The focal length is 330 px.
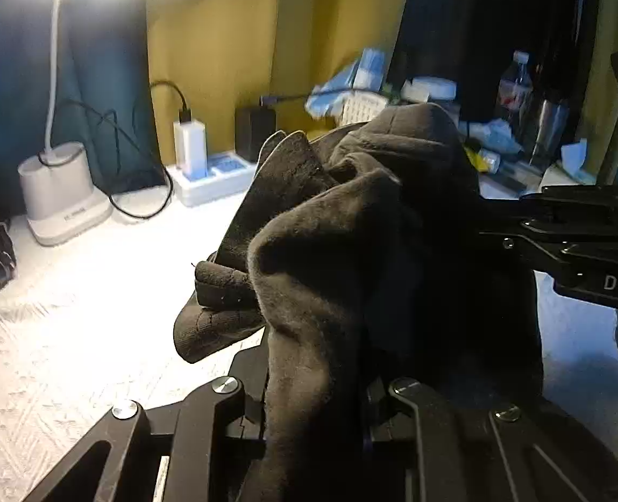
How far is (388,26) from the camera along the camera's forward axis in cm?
34.7

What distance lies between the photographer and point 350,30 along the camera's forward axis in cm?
35.5

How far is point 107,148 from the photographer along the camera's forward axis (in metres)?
0.336

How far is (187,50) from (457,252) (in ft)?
1.137

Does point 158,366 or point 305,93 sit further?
point 305,93

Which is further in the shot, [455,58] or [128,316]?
[455,58]

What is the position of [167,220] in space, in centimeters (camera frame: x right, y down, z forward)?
(-15.3, -3.2, 33.3)

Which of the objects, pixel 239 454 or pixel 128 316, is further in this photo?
pixel 128 316

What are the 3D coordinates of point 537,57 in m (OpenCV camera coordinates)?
(0.693, -0.584, 0.692)

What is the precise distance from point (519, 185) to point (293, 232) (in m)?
0.528

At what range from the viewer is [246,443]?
0.066m

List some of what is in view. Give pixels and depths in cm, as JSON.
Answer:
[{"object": "lit desk lamp", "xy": [68, 191], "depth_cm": 29.9}, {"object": "white power strip", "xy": [213, 178], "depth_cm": 36.3}, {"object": "white textured table cover", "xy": [68, 342], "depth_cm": 19.4}]

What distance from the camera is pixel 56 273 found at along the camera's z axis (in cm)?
24.6

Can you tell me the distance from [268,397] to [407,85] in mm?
447

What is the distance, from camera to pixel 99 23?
9.13 inches

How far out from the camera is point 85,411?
0.158 meters

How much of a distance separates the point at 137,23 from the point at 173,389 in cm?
35.7

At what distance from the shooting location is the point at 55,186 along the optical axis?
28.2cm
